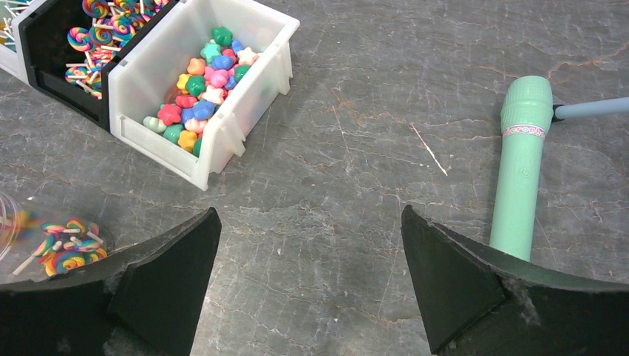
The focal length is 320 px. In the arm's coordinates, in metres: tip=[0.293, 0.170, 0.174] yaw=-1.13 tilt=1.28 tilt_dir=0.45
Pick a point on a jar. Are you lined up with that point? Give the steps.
Jar: pixel (53, 242)
Where the gripper would land if lowered vertically: (314, 264)
Gap right in the picture ≈ -0.210 m
Gap up in the picture ≈ 0.010 m
Picture right, in the arm's axes = (cos(yaw), sin(yaw)) = (cos(-1.13), sin(-1.13)) = (0.427, -0.904)
Picture up, in the arm's axes = (-sin(yaw), cos(yaw)) = (0.904, 0.427)
Move = gap right × picture right + gap up × picture up = -0.210 × (0.427, -0.904) + 0.010 × (0.904, 0.427) = (-0.081, 0.194) m
Target = tip + move = (0.293, 0.170) + (-0.081, 0.194) = (0.212, 0.364) m
Length of the move = √((-0.081)² + 0.194²) = 0.210 m
Lined up (within 0.02 m)? 0.210 ≥ 0.02, so no
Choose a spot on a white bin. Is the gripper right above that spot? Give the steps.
White bin: pixel (145, 74)
Where the gripper would land if lowered vertically: (314, 264)
Gap right in the picture ≈ -0.167 m
Gap up in the picture ≈ 0.174 m
Picture right, in the arm's axes = (cos(yaw), sin(yaw)) = (cos(-1.13), sin(-1.13)) = (0.427, -0.904)
Picture up, in the arm's axes = (-sin(yaw), cos(yaw)) = (0.904, 0.427)
Move = gap right × picture right + gap up × picture up = -0.167 × (0.427, -0.904) + 0.174 × (0.904, 0.427) = (0.086, 0.225) m
Target = tip + move = (0.293, 0.170) + (0.086, 0.225) = (0.379, 0.395) m
Length of the move = √(0.086² + 0.225²) = 0.241 m
Lined up (within 0.02 m)? 0.241 ≥ 0.02, so no
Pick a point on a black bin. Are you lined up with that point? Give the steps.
Black bin: pixel (35, 33)
Where the gripper would land if lowered vertically: (314, 264)
Gap right in the picture ≈ -0.281 m
Gap up in the picture ≈ 0.219 m
Picture right, in the arm's axes = (cos(yaw), sin(yaw)) = (cos(-1.13), sin(-1.13)) = (0.427, -0.904)
Picture up, in the arm's axes = (-sin(yaw), cos(yaw)) = (0.904, 0.427)
Move = gap right × picture right + gap up × picture up = -0.281 × (0.427, -0.904) + 0.219 × (0.904, 0.427) = (0.078, 0.348) m
Target = tip + move = (0.293, 0.170) + (0.078, 0.348) = (0.371, 0.518) m
Length of the move = √(0.078² + 0.348²) = 0.357 m
Lined up (within 0.02 m)? 0.357 ≥ 0.02, so no
